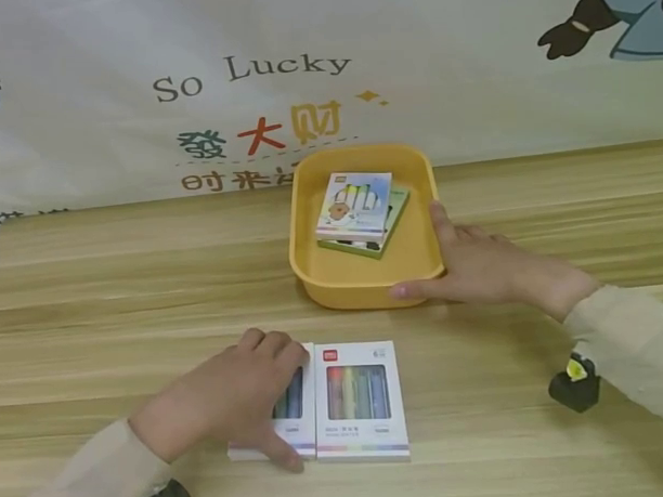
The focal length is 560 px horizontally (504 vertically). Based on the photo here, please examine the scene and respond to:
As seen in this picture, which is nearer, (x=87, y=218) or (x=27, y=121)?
(x=27, y=121)

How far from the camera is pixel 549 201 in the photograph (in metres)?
0.70

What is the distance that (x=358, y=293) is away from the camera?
0.61 metres

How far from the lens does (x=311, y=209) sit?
71.2 cm

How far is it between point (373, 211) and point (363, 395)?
0.815ft

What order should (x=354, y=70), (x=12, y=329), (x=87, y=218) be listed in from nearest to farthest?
1. (x=354, y=70)
2. (x=12, y=329)
3. (x=87, y=218)

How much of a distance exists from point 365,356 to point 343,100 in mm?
313

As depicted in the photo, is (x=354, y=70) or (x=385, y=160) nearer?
(x=354, y=70)

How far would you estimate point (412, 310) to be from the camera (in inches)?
23.95

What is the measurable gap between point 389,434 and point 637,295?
23.3 cm

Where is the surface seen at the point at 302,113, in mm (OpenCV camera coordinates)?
(-34, -177, 648)

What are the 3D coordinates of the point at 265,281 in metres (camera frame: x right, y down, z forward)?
(-0.079, 0.043, 0.667)

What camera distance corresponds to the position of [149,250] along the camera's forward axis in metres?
0.73

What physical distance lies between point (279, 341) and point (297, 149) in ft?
0.93

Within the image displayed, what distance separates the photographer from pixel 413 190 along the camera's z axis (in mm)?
713

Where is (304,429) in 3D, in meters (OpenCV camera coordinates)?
(-0.025, 0.180, 0.522)

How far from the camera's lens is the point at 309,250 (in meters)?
0.68

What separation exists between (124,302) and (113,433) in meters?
0.29

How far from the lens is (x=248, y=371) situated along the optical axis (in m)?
0.48

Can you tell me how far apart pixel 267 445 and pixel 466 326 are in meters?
0.24

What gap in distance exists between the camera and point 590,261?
63.6 cm

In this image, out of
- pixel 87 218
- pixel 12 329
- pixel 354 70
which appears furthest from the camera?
pixel 87 218
